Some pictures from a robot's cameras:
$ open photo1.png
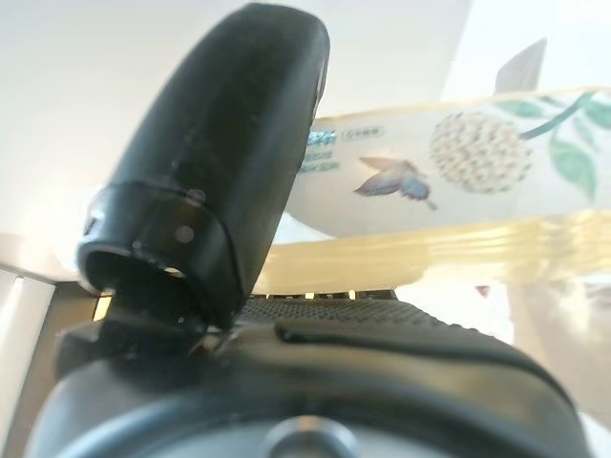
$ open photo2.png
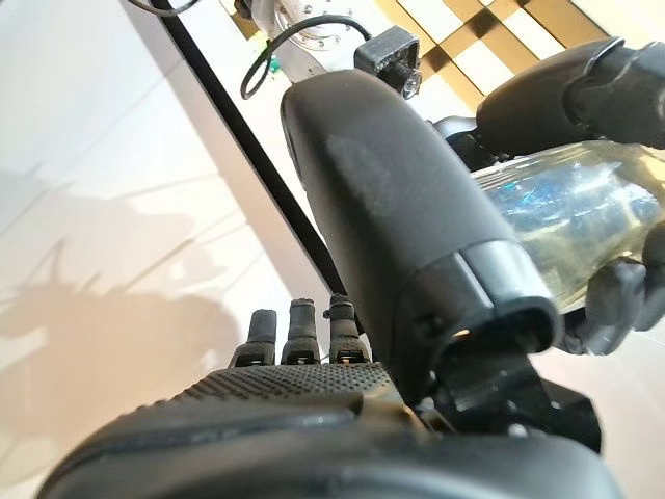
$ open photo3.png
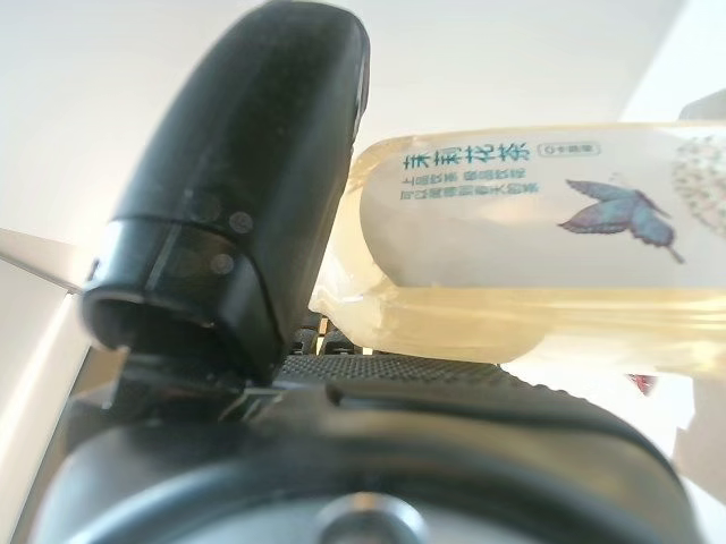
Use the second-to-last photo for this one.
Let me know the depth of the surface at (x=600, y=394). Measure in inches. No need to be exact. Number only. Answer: 11
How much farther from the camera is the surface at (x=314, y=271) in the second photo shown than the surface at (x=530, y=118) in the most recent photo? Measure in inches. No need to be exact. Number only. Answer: 5
